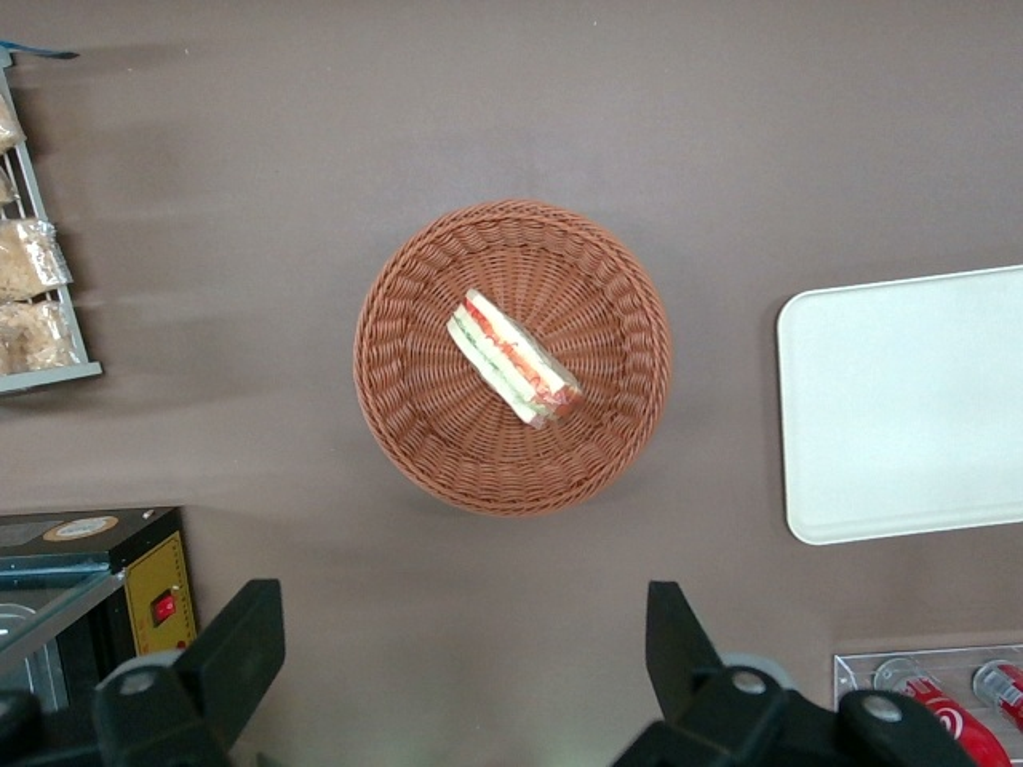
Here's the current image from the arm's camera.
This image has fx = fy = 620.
the basket camera distance	60.1 centimeters.
the basket width	29.3 centimeters.
